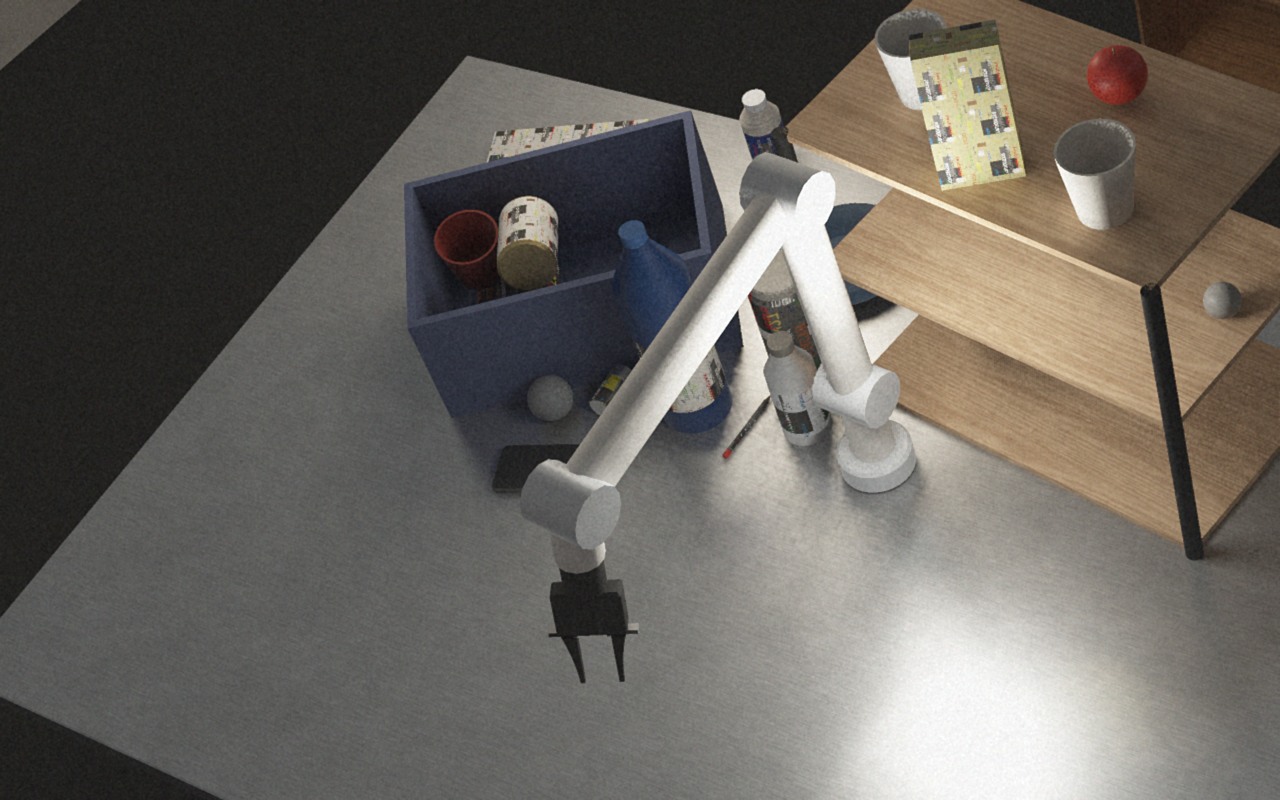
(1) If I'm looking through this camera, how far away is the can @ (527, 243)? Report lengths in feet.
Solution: It's about 10.2 feet away.
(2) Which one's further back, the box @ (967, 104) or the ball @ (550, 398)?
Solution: The more distant is the ball.
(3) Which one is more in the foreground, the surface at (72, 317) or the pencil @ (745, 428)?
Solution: The nearer one is the pencil @ (745, 428).
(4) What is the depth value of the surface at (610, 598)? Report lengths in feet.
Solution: Around 8.4 feet.
